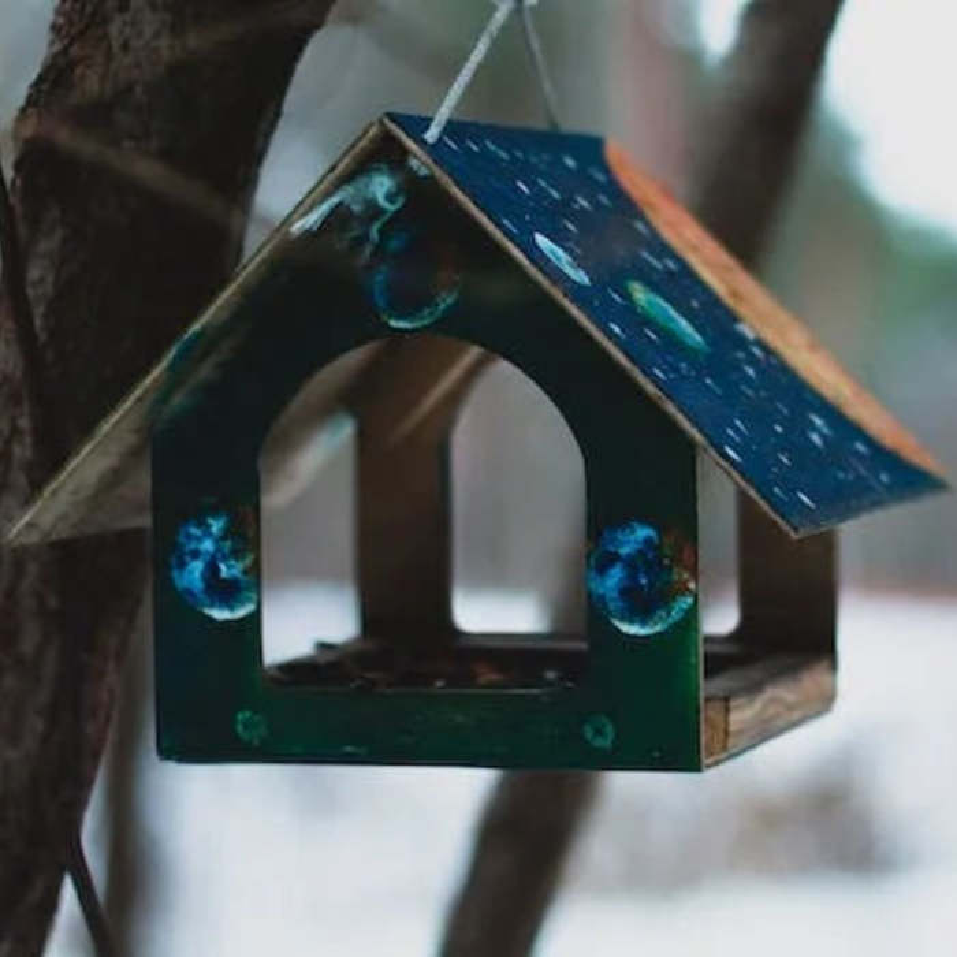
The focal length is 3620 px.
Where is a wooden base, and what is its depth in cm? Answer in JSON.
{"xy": [563, 663], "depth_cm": 130.1}
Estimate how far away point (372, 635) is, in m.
1.365
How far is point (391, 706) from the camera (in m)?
1.087
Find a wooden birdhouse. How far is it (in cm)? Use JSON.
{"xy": [621, 402], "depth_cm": 106.9}
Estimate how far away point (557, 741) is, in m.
1.070
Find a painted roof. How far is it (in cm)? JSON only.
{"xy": [617, 300], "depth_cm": 108.1}
